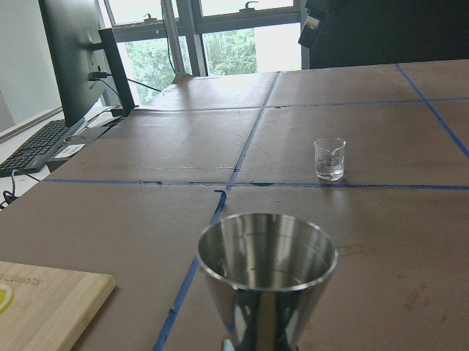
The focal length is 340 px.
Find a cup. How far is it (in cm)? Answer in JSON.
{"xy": [330, 149], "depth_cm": 56.9}
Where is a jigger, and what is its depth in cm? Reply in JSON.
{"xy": [277, 299], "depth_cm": 16.3}
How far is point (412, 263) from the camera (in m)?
0.390
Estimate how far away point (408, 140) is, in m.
0.657
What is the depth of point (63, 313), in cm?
36.4
